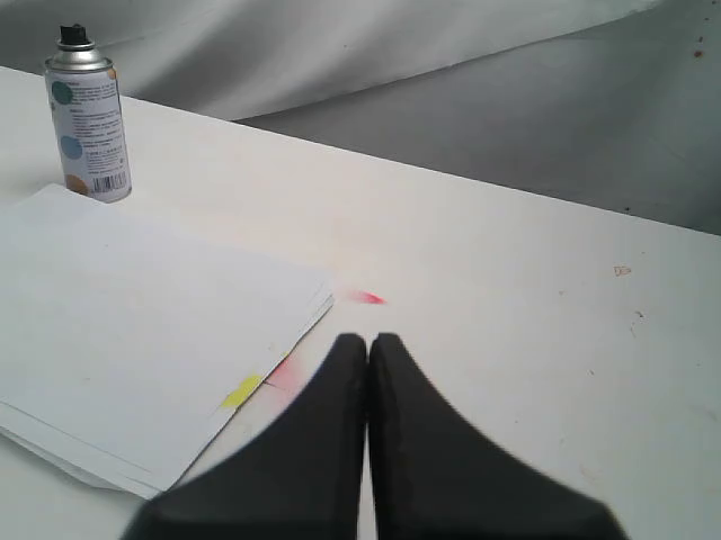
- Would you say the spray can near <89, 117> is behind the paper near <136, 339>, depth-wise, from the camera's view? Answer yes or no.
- Yes.
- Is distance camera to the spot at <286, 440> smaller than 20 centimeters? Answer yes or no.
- Yes.
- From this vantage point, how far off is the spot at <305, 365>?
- About 39.4 centimeters.
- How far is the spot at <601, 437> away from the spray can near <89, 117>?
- Estimated: 52.9 centimeters.
